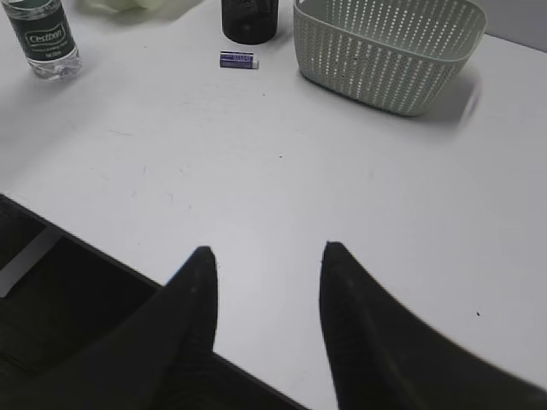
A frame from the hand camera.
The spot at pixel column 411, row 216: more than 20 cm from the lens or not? Yes.
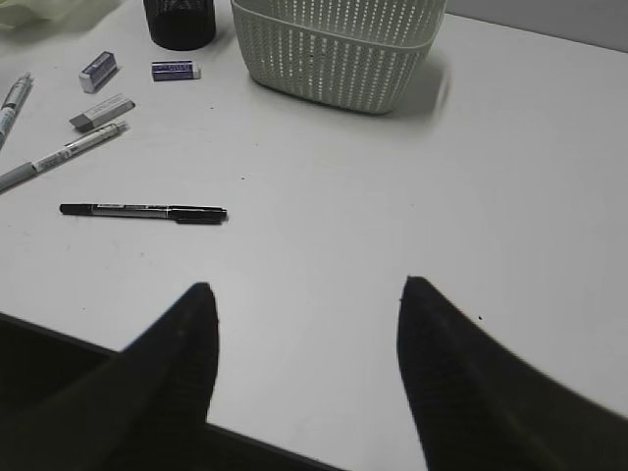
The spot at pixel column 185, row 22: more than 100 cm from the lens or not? No.
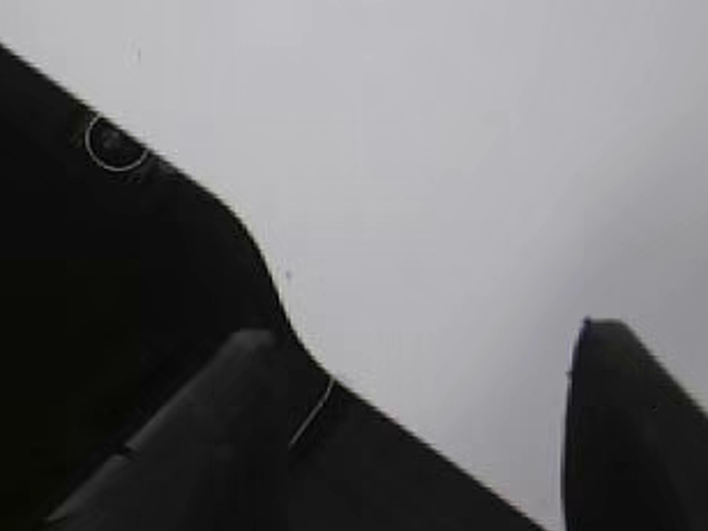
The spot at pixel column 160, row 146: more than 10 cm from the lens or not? Yes.
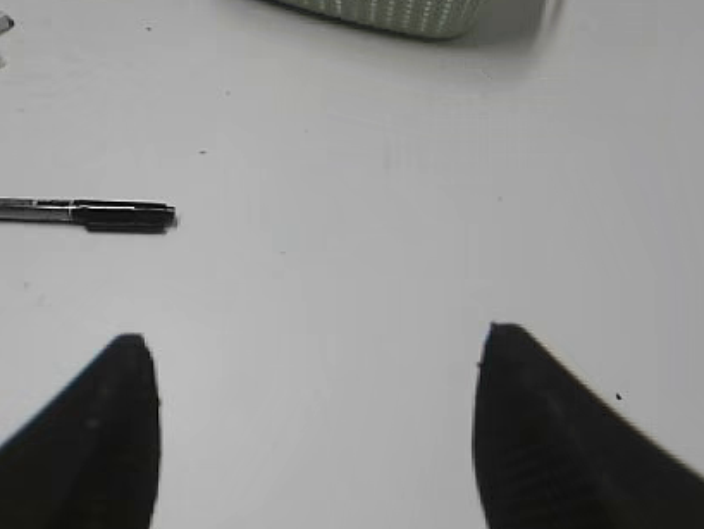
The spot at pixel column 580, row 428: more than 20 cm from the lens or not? No.
